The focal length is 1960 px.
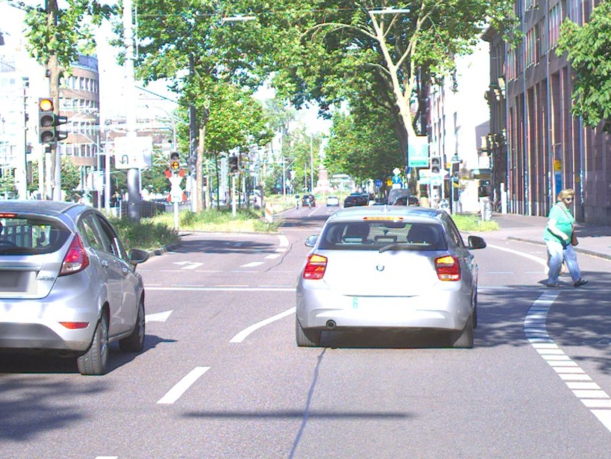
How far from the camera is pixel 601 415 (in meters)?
13.7

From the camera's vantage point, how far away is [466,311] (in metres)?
18.8

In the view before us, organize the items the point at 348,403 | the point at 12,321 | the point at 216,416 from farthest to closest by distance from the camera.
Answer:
the point at 12,321 → the point at 348,403 → the point at 216,416

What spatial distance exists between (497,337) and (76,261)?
6621 millimetres

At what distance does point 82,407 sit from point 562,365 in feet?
17.6

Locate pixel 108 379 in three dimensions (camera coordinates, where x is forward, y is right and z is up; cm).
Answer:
(1605, -160, -121)

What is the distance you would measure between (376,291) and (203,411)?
509cm

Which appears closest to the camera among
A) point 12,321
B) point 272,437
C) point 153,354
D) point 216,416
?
point 272,437

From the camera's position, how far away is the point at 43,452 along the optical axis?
464 inches

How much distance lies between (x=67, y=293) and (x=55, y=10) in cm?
2523

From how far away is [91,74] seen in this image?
40.5 metres

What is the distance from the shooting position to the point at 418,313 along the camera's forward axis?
19.0m

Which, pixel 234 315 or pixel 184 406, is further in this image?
pixel 234 315

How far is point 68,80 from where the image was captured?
42603 millimetres

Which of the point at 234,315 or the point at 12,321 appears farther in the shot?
the point at 234,315

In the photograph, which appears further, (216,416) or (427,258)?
(427,258)

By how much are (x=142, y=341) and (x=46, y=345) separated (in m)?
2.91

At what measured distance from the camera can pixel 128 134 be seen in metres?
58.8

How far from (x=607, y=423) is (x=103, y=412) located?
3.54 meters

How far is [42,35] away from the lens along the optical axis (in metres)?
40.2

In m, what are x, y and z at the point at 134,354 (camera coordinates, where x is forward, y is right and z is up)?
(18.52, -1.61, -1.17)

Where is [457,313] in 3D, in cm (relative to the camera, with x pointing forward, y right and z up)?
(1866, 145, -79)

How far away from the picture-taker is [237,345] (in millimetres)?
19667
